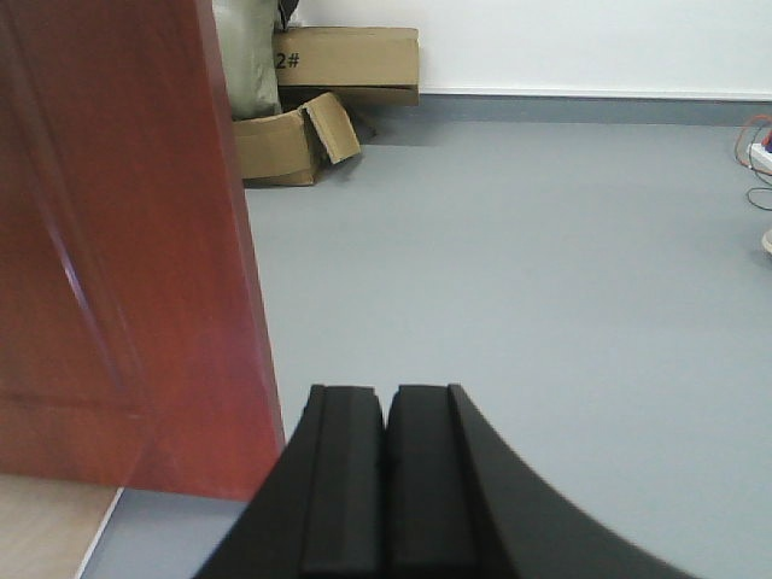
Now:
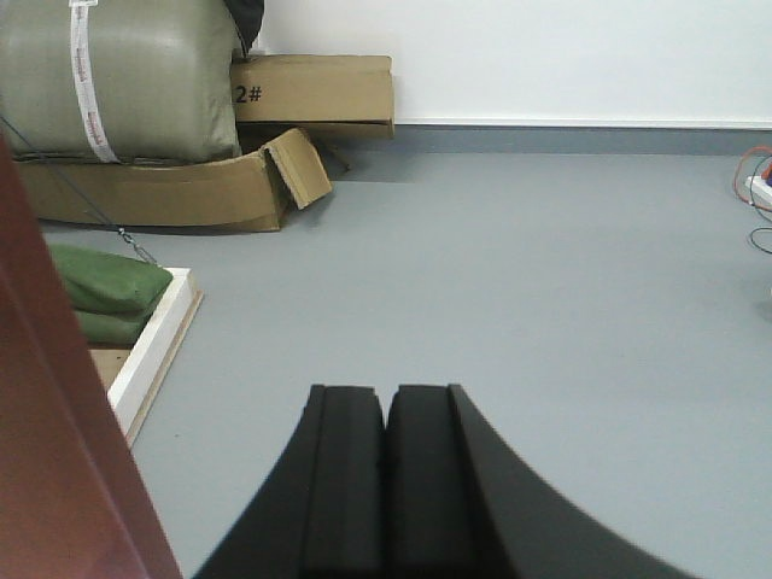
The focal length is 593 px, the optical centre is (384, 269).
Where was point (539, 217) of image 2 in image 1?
[552, 176]
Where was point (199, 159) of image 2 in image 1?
[246, 116]
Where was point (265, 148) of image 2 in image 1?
[303, 108]
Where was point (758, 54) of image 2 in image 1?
[760, 29]
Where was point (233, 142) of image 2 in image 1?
[275, 101]
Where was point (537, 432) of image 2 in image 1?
[543, 346]
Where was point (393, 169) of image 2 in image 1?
[417, 135]
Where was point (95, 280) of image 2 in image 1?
hidden
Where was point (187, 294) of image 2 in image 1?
hidden
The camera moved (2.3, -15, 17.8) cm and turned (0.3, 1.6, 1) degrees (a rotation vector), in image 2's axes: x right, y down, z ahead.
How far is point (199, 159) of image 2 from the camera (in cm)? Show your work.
Same point in image 1: (246, 116)
Lens distortion: small
Without the rotation = (246, 116) rotated by (-0.3, -1.6, -1) degrees = (226, 121)
Disparity in y = 121 − 159 = -38 px
Pixels from centre = 121 − 269 = -148 px
Depth = (focal length × move down − pixels from centre × move ahead) ÷ disparity = (593 × (-15) − (-148) × 17.8) ÷ (-38) = (-8895 − (-2634.4)) ÷ (-38) = -6260.6 ÷ (-38) = 164.8 cm
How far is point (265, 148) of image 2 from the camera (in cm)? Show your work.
Same point in image 1: (303, 108)
Lens distortion: small
Without the rotation = (303, 108) rotated by (-0.3, -1.6, -1) degrees = (283, 112)
Disparity in y = 112 − 148 = -36 px
Pixels from centre = 112 − 269 = -157 px
Depth = (focal length × move down − pixels from centre × move ahead) ÷ disparity = (593 × (-15) − (-157) × 17.8) ÷ (-36) = (-8895 − (-2794.6)) ÷ (-36) = -6100.4 ÷ (-36) = 169.5 cm
